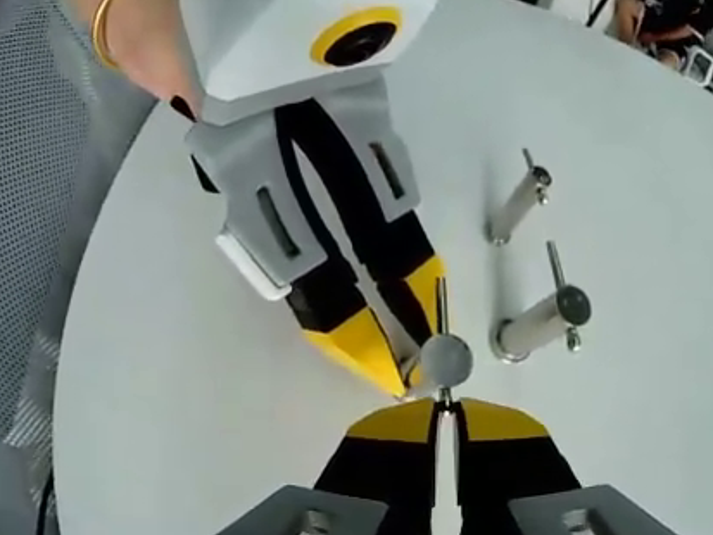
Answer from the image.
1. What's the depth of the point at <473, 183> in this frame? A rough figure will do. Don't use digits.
Nine inches.
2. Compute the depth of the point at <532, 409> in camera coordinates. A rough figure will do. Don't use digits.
Seven inches.
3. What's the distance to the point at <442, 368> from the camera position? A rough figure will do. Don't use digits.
Five inches.
